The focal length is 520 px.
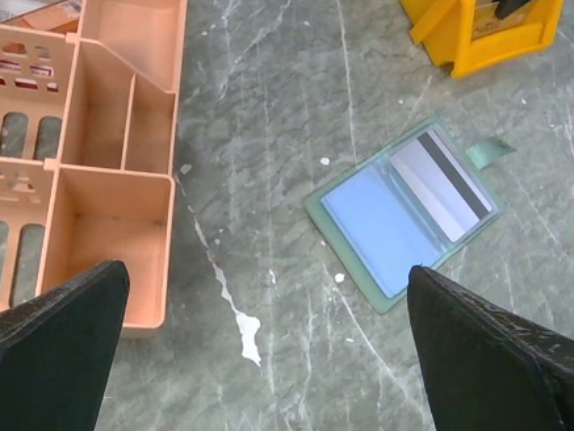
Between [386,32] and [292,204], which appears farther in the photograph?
[386,32]

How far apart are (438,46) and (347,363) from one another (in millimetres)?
286

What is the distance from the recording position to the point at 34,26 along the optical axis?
1.113 feet

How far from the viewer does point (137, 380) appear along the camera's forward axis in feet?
1.09

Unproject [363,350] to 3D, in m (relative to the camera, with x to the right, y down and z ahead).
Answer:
(0.056, 0.100, 0.382)

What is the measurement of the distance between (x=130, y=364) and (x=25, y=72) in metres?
0.20

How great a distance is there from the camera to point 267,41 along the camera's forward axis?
436mm

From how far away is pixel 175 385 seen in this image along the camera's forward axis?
339 millimetres

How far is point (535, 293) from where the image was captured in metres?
0.44

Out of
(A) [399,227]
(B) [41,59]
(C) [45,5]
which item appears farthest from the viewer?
(A) [399,227]

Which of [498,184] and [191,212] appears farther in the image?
[498,184]

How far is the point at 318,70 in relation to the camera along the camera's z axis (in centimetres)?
44.3

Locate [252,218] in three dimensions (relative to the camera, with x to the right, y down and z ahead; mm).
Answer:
(-26, 3, 387)

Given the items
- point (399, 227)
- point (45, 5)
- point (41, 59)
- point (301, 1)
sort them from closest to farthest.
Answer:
point (41, 59) < point (45, 5) < point (399, 227) < point (301, 1)

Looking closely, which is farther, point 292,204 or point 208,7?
point 208,7

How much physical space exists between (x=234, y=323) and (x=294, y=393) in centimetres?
6.4

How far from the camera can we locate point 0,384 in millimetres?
85

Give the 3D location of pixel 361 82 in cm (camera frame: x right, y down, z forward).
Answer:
(6.5, -11.7, 45.2)

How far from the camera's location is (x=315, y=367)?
36.9 centimetres

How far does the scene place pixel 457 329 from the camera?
0.12 meters

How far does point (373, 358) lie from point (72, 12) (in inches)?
13.00

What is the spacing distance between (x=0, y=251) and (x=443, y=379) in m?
0.30

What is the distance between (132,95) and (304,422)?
9.74 inches
